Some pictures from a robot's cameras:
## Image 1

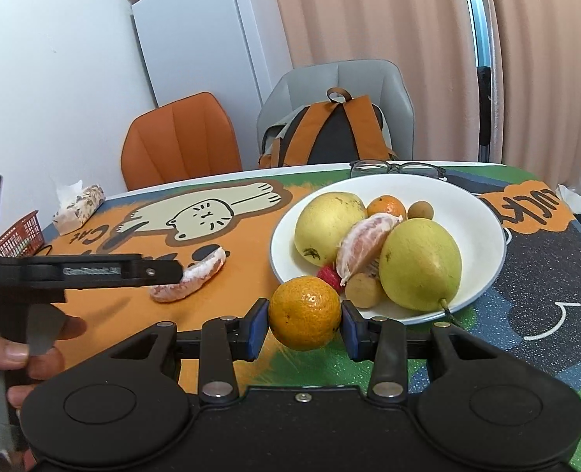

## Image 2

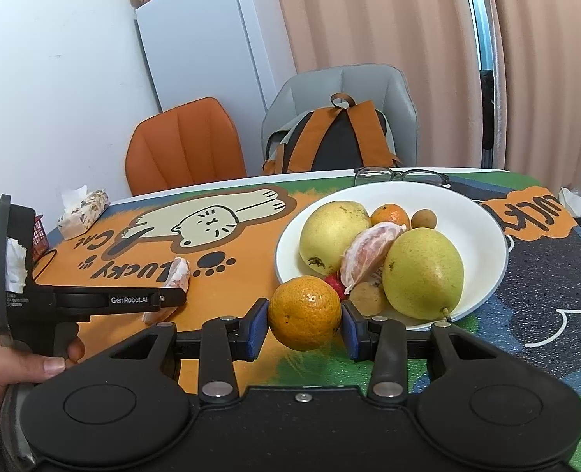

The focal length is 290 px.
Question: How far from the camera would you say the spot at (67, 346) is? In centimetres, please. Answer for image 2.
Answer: 15.7 cm

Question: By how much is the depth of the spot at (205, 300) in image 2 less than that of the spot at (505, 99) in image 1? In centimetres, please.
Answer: 76.8 cm

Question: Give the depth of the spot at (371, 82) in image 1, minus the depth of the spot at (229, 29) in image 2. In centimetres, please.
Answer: -18.5 cm

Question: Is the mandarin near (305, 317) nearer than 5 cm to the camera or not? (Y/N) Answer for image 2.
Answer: N

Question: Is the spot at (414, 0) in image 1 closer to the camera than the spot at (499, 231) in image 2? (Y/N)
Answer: N

